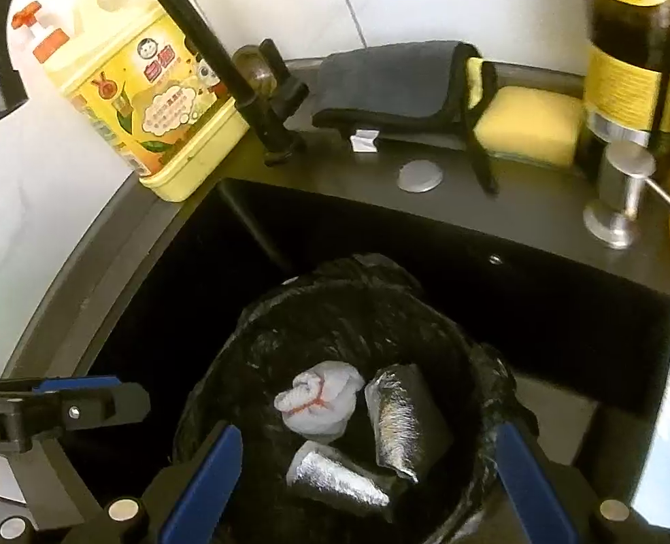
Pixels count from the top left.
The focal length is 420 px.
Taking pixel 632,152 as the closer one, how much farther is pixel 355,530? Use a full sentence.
From the viewpoint, pixel 355,530 is farther than pixel 632,152 by approximately 12.8cm.

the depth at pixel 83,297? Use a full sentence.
Pixel 83,297 sits 38.0cm from the camera.

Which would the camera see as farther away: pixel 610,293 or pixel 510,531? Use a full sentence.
Ranking pixel 610,293 and pixel 510,531 by depth, the farther comes out as pixel 510,531.

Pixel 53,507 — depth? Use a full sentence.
Measured from the camera, pixel 53,507 is 26.1cm away.

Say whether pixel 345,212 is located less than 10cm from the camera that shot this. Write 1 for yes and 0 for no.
0

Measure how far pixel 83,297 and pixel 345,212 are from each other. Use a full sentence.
The actual distance between pixel 83,297 and pixel 345,212 is close to 28.5cm.

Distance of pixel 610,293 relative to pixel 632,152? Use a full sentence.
From pixel 632,152 to pixel 610,293 it is 8.8cm.

